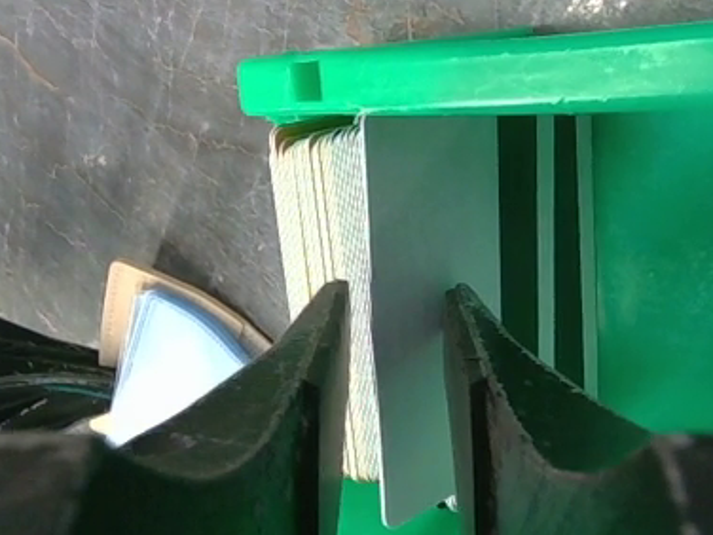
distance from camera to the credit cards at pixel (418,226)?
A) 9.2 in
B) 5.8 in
B) 5.8 in
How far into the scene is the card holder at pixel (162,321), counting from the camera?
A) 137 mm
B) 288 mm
B) 288 mm
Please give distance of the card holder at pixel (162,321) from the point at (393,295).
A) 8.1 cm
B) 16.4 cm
B) 16.4 cm
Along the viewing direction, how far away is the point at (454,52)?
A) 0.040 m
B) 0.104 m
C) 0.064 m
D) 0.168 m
B) 0.104 m
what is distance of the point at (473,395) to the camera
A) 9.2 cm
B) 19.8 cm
A) 9.2 cm
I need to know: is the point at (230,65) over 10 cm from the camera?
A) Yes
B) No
A) Yes
